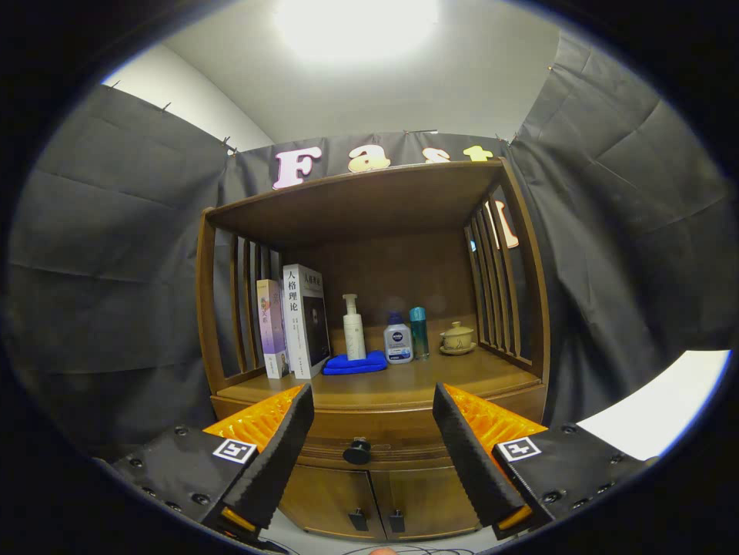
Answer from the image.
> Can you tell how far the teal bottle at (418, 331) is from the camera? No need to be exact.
about 54 centimeters
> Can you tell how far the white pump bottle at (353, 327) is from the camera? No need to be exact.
about 55 centimeters
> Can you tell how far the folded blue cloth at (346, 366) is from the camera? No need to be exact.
about 48 centimeters
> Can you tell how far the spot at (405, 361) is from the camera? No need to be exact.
about 52 centimeters
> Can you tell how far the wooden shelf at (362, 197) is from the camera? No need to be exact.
about 44 centimeters
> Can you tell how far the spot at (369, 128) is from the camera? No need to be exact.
about 245 centimeters
